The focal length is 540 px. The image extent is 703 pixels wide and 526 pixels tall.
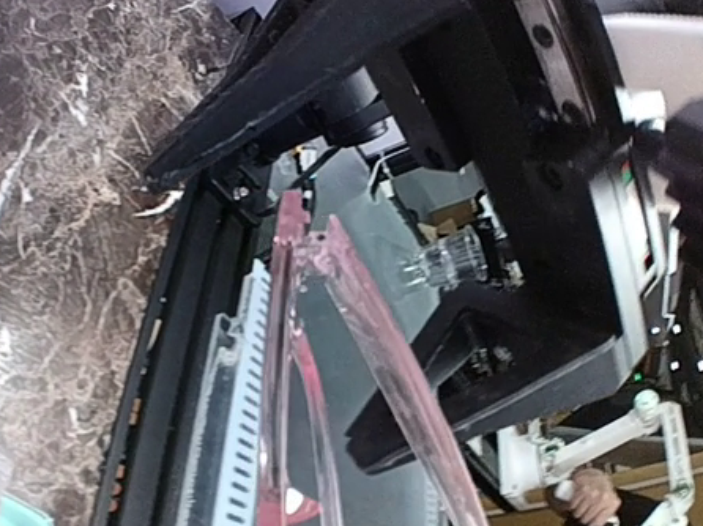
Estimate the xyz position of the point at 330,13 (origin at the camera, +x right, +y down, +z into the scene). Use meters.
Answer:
(-0.003, -0.044, 0.089)

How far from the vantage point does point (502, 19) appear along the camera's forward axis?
117 mm

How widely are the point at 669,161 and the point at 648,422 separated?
0.990 meters

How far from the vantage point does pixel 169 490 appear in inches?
11.15

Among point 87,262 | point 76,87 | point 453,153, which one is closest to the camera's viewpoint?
point 453,153

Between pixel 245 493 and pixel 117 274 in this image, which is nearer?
pixel 117 274

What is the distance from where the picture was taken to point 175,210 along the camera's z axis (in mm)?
369

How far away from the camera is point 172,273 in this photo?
13.66 inches

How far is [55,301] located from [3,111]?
11.5cm

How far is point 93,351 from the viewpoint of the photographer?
26.9 cm

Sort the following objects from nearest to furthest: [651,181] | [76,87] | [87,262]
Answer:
[651,181], [87,262], [76,87]

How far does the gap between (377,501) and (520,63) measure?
0.477m

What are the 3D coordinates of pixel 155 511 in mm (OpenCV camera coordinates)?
(-111, 143, 274)

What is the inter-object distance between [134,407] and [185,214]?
0.149 m

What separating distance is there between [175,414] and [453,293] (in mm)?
211

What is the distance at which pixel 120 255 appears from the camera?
309mm

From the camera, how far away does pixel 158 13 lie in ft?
1.379

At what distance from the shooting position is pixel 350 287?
0.115 metres

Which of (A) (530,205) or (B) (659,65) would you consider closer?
(B) (659,65)

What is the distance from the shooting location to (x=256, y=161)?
47.2 centimetres

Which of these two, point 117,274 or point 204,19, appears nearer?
point 117,274

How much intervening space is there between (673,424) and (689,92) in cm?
95.5

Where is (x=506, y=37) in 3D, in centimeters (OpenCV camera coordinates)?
(3.8, -5.4, 11.9)
